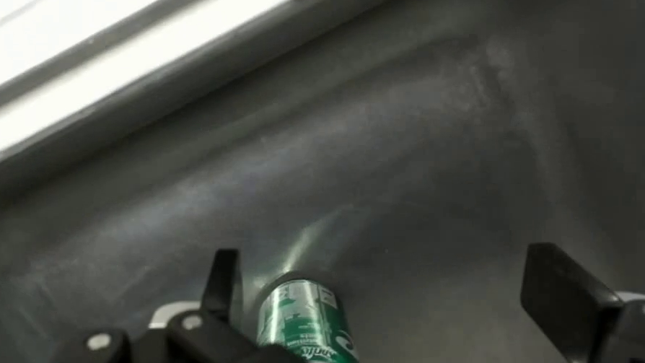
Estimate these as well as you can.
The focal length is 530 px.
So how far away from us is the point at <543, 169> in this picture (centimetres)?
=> 33.1cm
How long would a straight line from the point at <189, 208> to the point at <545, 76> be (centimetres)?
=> 21.8cm
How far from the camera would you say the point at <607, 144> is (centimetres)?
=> 27.3cm
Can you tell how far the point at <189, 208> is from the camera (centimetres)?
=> 32.7cm
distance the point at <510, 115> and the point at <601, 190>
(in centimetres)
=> 6.5cm
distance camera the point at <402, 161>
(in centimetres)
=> 33.1cm
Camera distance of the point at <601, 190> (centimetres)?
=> 30.0cm
